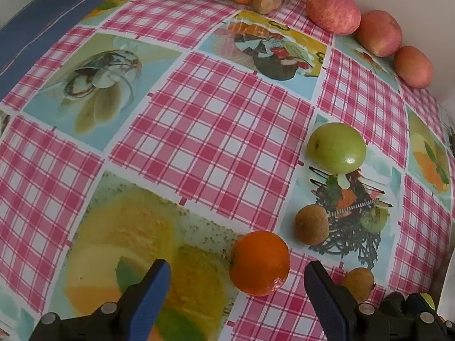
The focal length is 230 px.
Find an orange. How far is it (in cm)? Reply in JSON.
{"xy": [258, 263], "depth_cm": 11.1}
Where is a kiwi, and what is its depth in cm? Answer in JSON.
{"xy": [311, 224], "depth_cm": 13.5}
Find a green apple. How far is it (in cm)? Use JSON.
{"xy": [337, 146], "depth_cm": 14.0}
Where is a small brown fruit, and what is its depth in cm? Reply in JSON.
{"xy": [359, 283], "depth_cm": 13.2}
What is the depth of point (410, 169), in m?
0.195
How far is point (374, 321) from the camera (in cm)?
6.2
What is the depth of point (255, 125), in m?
0.165
